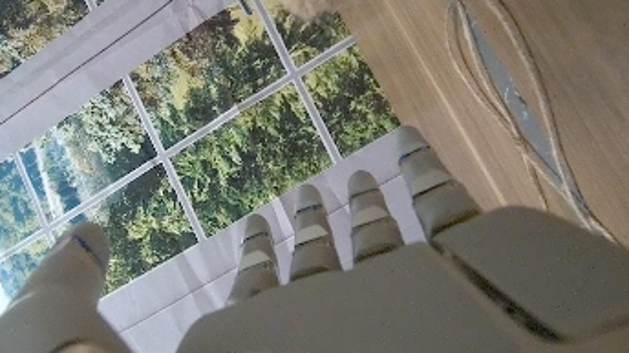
viewer distance to the spot at (458, 167): 16.2 in
greater camera distance (the spot at (17, 110), the spot at (538, 158)): the spot at (17, 110)
measured depth of the spot at (536, 13): 8.1 in
depth of the spot at (150, 235): 20.2 in
the spot at (458, 167) distance from the spot at (17, 110): 22.5 in
real distance the spot at (538, 158) to the spot at (498, 160): 2.2 in
the spot at (106, 211) distance to camera: 20.2 in
